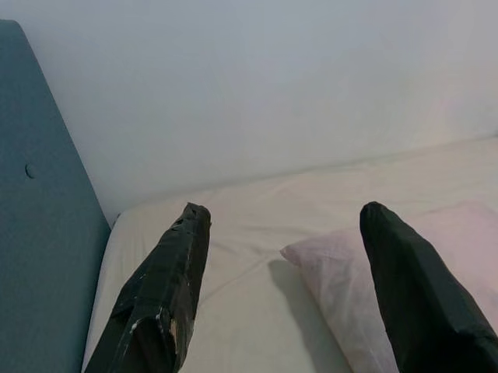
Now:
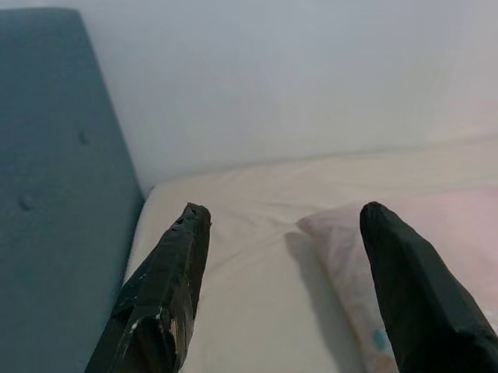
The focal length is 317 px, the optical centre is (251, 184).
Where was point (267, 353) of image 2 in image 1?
out of view
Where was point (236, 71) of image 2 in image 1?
[205, 85]
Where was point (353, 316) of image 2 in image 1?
[354, 363]
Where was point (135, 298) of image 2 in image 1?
on the gripper
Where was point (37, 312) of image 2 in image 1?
out of view
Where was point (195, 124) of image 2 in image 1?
[164, 144]
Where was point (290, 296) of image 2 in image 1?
[280, 336]
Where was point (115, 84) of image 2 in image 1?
[70, 104]
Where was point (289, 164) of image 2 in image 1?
[266, 181]
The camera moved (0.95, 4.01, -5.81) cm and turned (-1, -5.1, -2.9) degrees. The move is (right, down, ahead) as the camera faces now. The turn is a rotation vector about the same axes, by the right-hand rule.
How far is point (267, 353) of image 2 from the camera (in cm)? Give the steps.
Same point in image 1: out of view, so can't triangulate
Estimated depth ≈ 48.9 cm
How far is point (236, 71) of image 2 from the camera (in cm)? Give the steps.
Same point in image 1: (205, 85)
Lens distortion: small
Corrected for the turn = (205, 85) rotated by (1, 5.1, 2.9) degrees = (239, 78)
Disparity in y = 78 - 71 = 7 px, too small to triangulate
Estimated depth ≈ 77.8 cm
